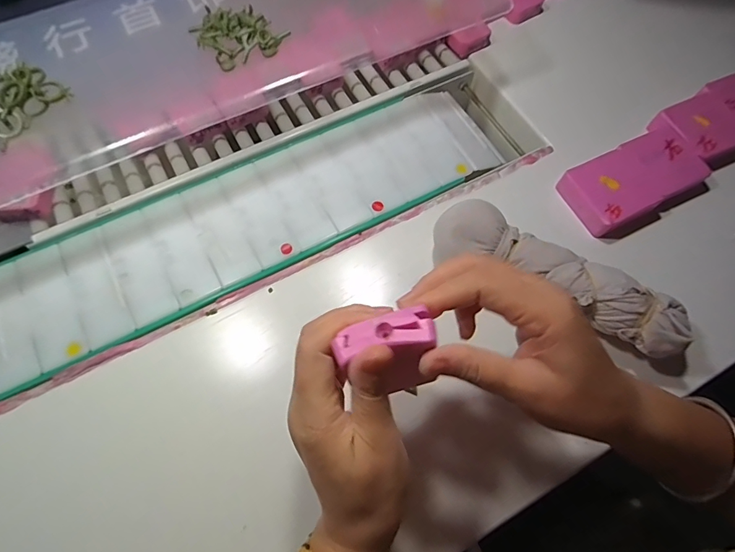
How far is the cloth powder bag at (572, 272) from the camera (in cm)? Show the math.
Edges: (435, 222), (693, 333)
Real size ≈ 22.9 cm
Size in pixels = √((693 − 435)² + (333 − 222)²) = 281 px
Focal length ≈ 420 px
Depth = focal length × real size / size in pixels = 420 × 22.9 / 281 = 34.2 cm
